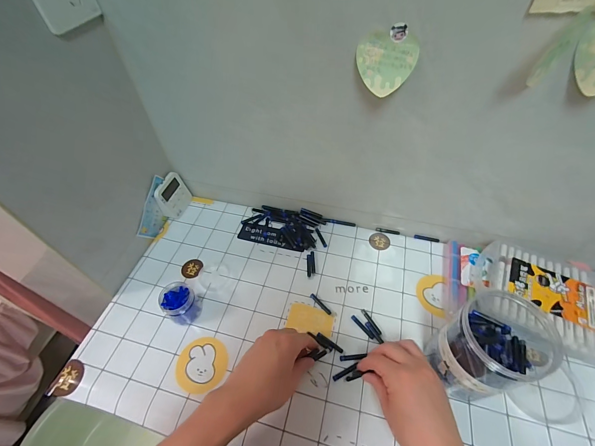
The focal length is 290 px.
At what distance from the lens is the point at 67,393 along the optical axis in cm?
42.2

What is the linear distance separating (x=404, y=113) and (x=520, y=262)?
32.7 cm

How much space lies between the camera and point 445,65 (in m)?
0.352

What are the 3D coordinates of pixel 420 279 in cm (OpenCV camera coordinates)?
(22.5, 10.3, 53.2)

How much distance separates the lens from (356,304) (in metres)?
0.502

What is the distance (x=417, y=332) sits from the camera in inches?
18.55

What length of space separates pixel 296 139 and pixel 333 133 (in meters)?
0.065

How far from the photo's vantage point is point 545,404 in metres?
0.411

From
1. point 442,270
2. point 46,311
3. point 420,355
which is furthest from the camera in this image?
point 46,311

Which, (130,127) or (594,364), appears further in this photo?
(130,127)

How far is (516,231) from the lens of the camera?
0.513 m

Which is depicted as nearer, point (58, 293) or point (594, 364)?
point (594, 364)

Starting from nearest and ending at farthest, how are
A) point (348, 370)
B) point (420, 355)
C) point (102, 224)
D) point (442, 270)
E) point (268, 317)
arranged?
1. point (420, 355)
2. point (348, 370)
3. point (268, 317)
4. point (442, 270)
5. point (102, 224)

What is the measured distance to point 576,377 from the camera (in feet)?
1.418

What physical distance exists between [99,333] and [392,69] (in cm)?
57.8

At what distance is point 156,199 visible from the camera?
23.21 inches

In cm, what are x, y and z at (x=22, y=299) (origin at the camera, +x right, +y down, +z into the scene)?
(-68.3, 19.0, 72.5)

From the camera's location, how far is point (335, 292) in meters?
0.519

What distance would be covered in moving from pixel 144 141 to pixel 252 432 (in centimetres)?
62.0

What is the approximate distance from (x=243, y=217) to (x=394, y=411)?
0.437 meters

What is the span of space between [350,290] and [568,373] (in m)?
0.339

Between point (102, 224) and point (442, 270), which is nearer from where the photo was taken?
point (442, 270)

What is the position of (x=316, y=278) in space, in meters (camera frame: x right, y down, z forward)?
(0.035, 0.102, 0.536)
